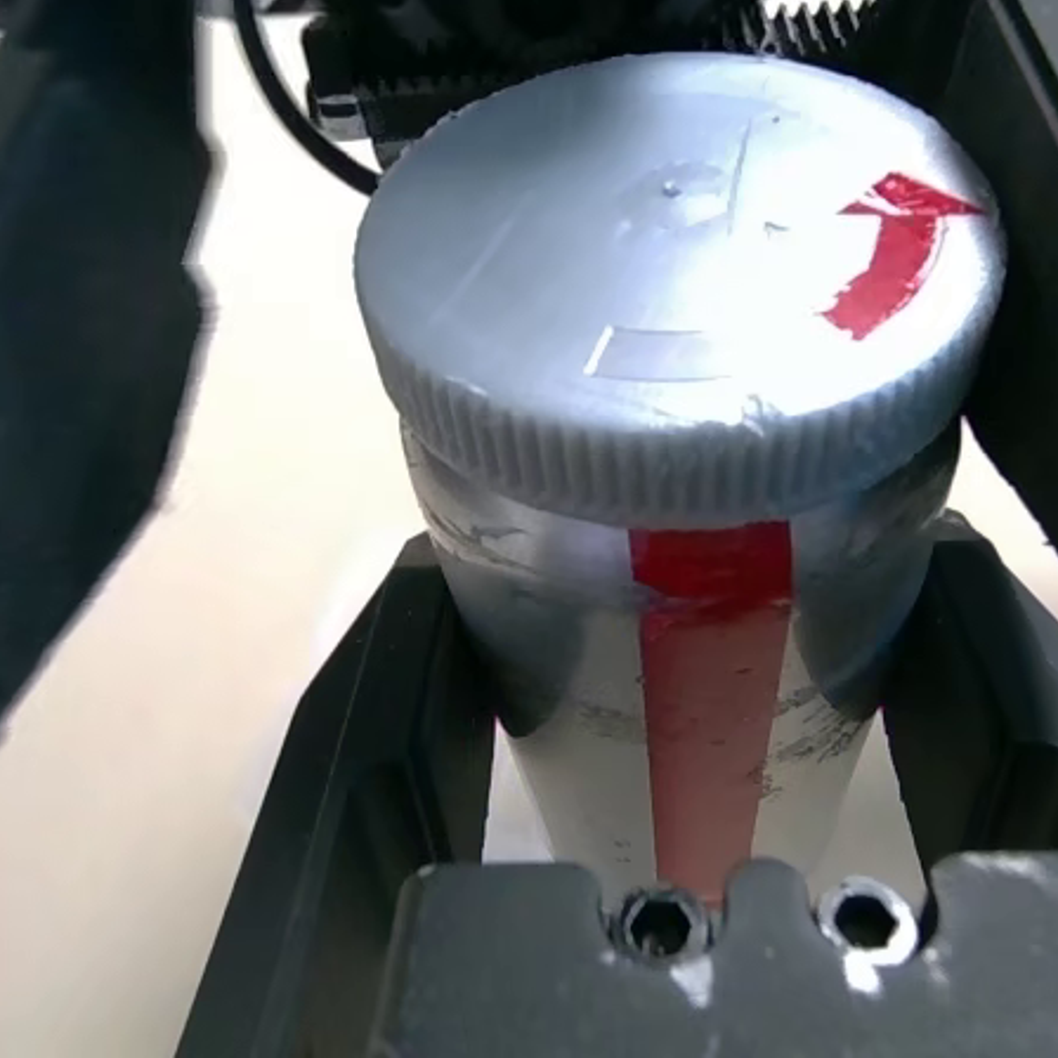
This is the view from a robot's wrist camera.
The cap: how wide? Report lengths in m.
Best guess: 0.052 metres.

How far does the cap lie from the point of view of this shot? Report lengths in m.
Approximately 0.074 metres.

